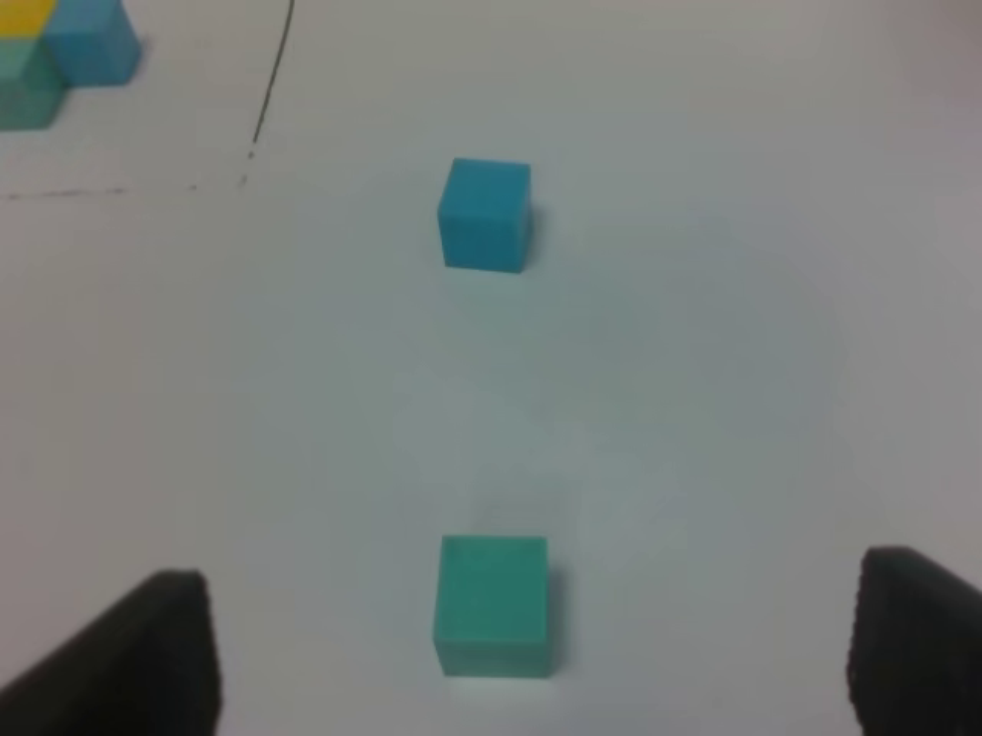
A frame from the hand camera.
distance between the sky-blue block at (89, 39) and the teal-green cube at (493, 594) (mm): 395
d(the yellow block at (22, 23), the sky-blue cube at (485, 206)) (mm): 296
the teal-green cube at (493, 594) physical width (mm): 38
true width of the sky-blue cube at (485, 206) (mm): 43
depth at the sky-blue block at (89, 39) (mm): 517
